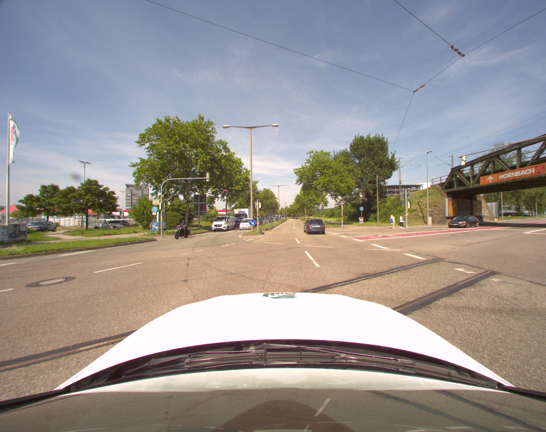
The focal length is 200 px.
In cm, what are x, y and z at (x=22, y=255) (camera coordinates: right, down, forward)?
(-1169, 184, 937)

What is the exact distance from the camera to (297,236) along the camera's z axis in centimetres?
1706

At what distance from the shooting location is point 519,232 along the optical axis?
15551 millimetres

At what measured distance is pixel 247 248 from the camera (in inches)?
421

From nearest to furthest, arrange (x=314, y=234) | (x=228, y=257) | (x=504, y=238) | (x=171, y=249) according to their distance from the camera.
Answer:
(x=228, y=257) → (x=171, y=249) → (x=504, y=238) → (x=314, y=234)

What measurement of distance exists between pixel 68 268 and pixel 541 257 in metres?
16.2

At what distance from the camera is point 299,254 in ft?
27.6

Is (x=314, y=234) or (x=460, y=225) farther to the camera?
(x=460, y=225)

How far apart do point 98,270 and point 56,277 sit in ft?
2.97

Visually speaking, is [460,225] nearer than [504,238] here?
No

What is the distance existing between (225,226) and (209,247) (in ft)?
47.1

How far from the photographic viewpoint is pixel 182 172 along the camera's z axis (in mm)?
22678

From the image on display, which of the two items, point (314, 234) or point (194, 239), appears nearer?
point (194, 239)

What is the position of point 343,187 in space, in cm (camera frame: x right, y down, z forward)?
(1034, -415, 3155)

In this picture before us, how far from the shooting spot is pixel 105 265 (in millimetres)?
7165

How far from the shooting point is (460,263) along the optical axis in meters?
6.37

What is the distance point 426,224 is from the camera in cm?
2855

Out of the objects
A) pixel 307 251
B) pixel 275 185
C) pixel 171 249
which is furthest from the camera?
pixel 275 185

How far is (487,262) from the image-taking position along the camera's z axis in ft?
21.1

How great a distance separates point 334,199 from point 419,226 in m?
12.4

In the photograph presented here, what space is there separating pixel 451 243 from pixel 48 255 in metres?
20.7

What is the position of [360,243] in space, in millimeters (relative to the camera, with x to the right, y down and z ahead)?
(4714, 1609, 11457)

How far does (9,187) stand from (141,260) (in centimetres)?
2439
